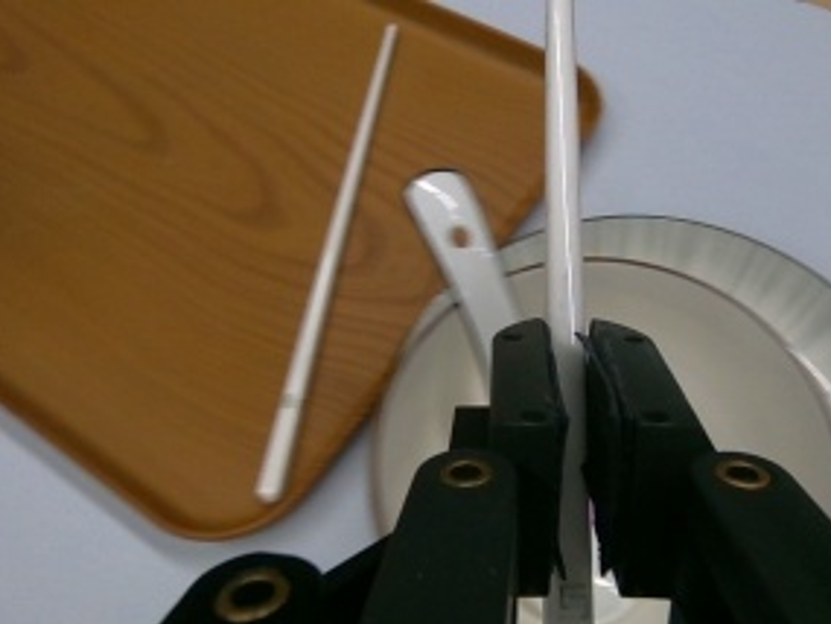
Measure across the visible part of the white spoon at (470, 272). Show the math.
Actual size ~ 1.6 cm
Edges: (447, 282), (501, 259)
Apparent size = sqrt((501 - 447)**2 + (282 - 259)**2) = 59 px
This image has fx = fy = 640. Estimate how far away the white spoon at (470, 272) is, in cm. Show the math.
Depth = focal length * actual size / apparent size = 640 * 1.6 / 59 = 17.4 cm
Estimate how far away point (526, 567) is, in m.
0.08
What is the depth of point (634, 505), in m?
0.08
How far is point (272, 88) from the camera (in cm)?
31.0
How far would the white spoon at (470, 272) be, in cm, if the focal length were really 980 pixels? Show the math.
Depth = focal length * actual size / apparent size = 980 * 1.6 / 59 = 26.6 cm
